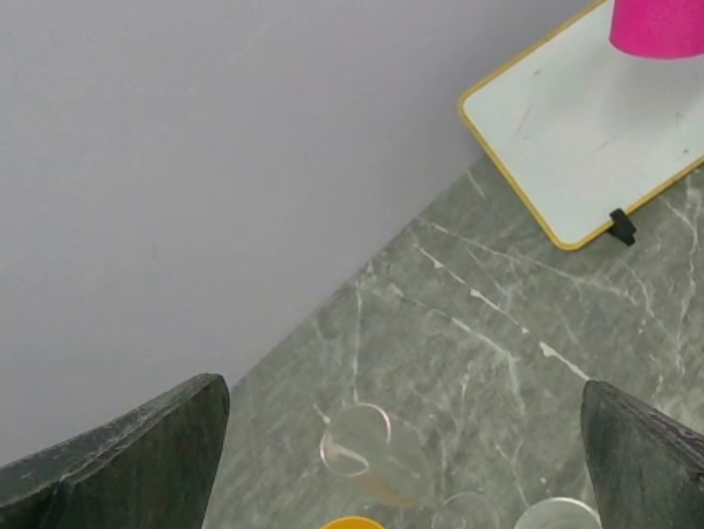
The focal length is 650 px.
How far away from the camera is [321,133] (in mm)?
734

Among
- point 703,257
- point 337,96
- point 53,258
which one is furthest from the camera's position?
point 337,96

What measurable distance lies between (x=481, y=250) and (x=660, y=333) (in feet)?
0.776

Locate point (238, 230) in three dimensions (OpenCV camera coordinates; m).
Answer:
(-0.124, -0.036, 0.739)

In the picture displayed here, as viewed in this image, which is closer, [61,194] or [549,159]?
[61,194]

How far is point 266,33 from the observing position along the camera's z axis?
657 millimetres

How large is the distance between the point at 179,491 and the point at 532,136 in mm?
643

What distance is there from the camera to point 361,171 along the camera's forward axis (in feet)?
2.565

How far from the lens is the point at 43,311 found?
67.3 cm

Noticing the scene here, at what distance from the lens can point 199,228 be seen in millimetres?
715

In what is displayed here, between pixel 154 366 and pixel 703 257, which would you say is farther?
pixel 154 366

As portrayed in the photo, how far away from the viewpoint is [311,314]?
2.756 feet

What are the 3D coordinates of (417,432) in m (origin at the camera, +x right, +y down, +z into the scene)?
(0.068, 0.174, 0.656)

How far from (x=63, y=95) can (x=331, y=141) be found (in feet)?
0.895

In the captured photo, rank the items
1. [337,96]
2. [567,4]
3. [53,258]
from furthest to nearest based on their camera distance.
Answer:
[567,4] → [337,96] → [53,258]

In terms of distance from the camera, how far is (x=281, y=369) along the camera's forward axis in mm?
805

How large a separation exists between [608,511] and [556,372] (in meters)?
0.522

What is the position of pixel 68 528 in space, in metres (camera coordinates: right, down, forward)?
(-0.037, 0.034, 0.084)

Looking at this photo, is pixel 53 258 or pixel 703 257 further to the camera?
pixel 53 258

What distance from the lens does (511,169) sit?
0.691 m

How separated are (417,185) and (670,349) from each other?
0.379 metres

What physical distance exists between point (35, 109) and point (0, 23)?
0.070 meters

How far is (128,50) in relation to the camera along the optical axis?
1.982 feet
